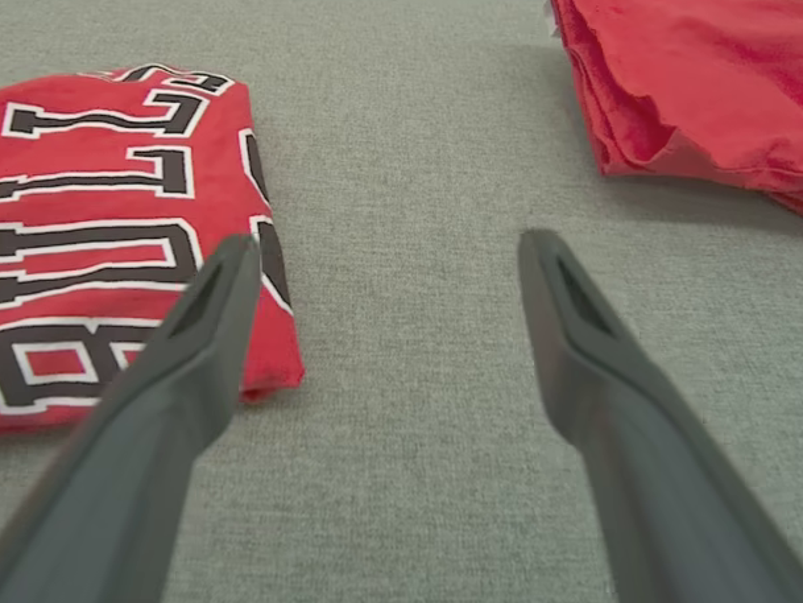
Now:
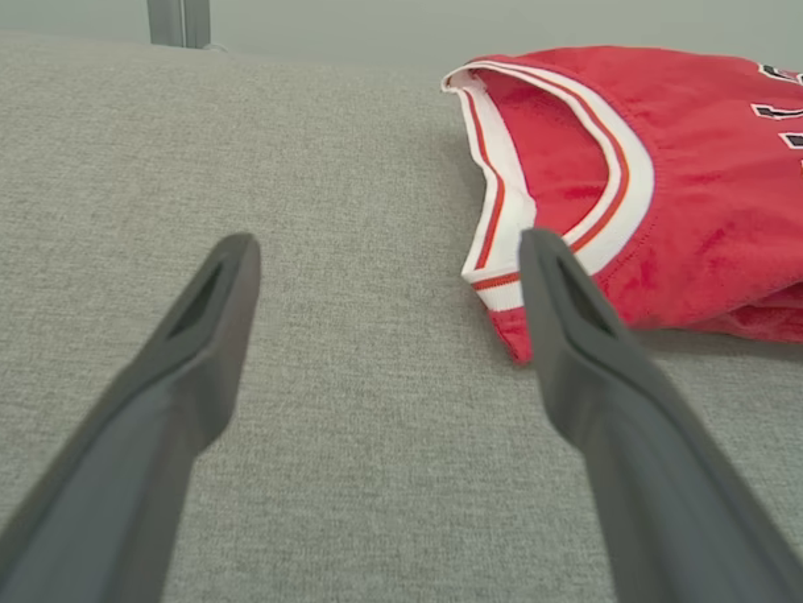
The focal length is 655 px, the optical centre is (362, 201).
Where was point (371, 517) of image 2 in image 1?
[341, 376]
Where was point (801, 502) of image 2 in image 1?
[774, 361]
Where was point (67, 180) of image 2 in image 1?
hidden
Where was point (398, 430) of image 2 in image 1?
[371, 300]
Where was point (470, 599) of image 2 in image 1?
[435, 446]
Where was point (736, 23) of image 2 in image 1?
out of view
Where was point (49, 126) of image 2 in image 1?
[34, 39]
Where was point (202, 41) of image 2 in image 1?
out of view
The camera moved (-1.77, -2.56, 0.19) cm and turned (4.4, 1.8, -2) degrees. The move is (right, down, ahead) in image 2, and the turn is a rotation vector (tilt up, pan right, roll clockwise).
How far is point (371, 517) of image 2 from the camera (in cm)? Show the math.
In image 1: (341, 376)
Lens distortion: small
Corrected for the turn = (341, 376) rotated by (-4.4, -1.8, 2) degrees = (312, 430)
Disparity in y = 430 - 517 = -87 px
Pixels from centre = 430 - 201 = 229 px
Depth = (focal length · move down - pixels from centre · move ahead) / disparity = (655 · (-2.56) - 229 · 0.19) / (-87) = (-1676.8 - 43.51) / (-87) = -1720.31 / (-87) = 19.8 cm
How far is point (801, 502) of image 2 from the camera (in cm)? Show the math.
In image 1: (774, 361)
Lens distortion: too large to triangulate
Estimated depth ≈ 21.5 cm
